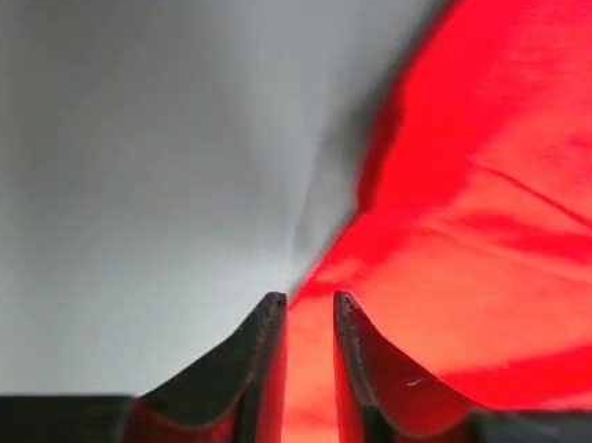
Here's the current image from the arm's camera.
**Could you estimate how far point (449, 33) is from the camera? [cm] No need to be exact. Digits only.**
13

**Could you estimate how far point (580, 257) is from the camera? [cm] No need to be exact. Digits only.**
17

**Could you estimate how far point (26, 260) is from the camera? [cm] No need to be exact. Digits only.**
15

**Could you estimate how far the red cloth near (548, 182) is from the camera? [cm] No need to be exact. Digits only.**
15

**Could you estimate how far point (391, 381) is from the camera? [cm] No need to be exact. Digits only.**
8

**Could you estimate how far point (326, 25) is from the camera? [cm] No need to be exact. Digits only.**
13

